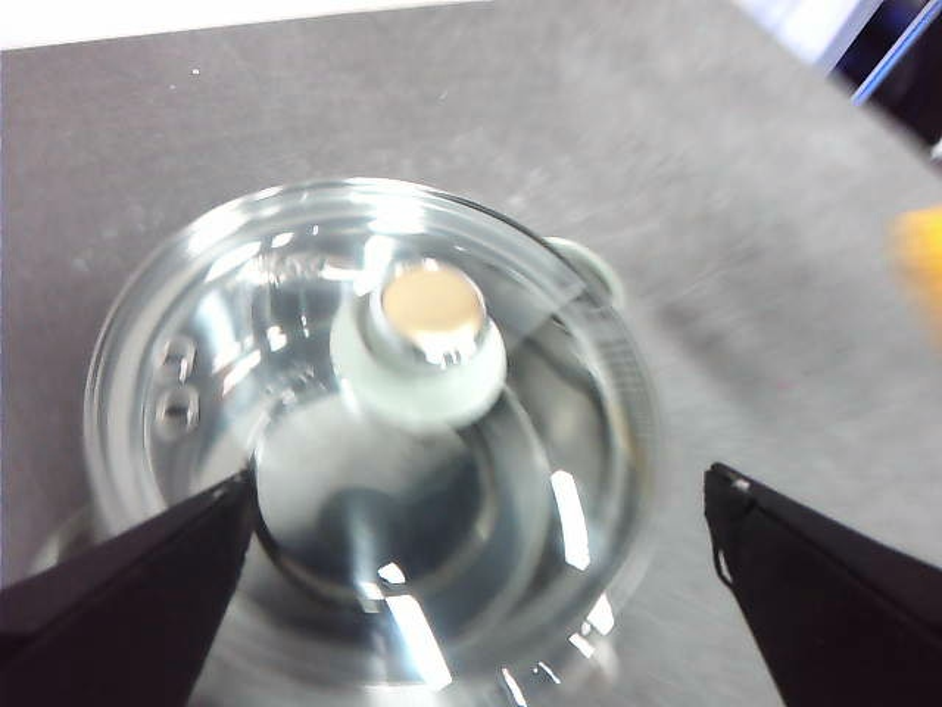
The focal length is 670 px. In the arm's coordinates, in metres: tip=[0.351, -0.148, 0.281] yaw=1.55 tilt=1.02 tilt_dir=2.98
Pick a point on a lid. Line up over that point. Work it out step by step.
Lid: pixel (427, 389)
Where the gripper would land: (400, 656)
Error right in the image ≈ -0.001 m
Error up in the image ≈ 0.084 m
Image right, in the arm's axes = (cos(yaw), sin(yaw)) = (cos(1.55), sin(1.55)) = (0.021, 1.000)
Image up, in the arm's axes = (-sin(yaw), cos(yaw)) = (-1.000, 0.021)
Move = error right × image right + error up × image up = -0.001 × (0.021, 1.000) + 0.084 × (-1.000, 0.021) = (-0.084, 0.001) m
Goal = tip + move = (0.351, -0.148) + (-0.084, 0.001) = (0.267, -0.147) m
Distance to move = √((-0.084)² + 0.001²) = 0.084 m
Lined up before the move (within 0.02 m)? 0.084 ≥ 0.02, so no
